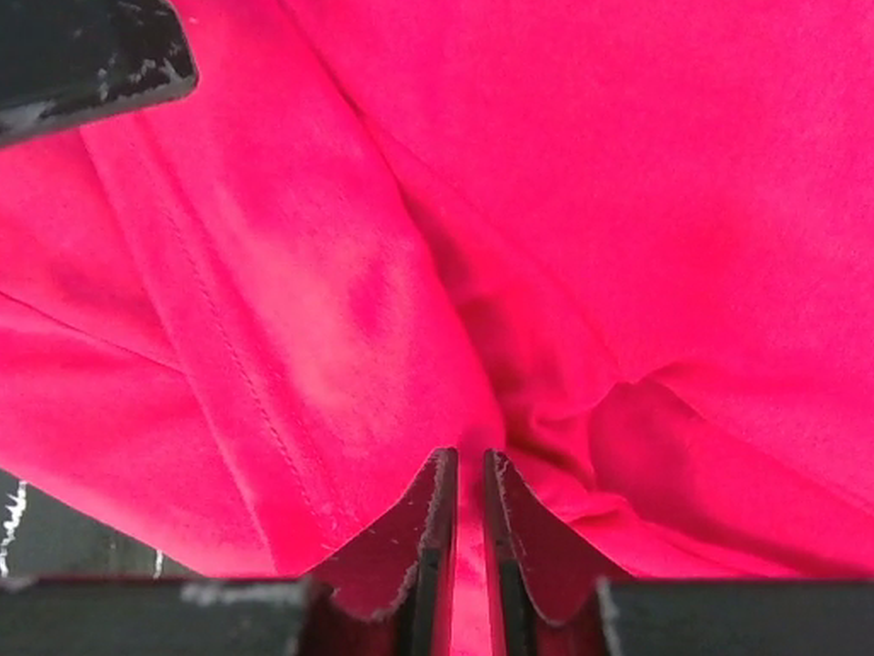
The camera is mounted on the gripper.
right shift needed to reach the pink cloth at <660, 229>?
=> yes
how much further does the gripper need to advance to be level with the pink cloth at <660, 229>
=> around 50 millimeters
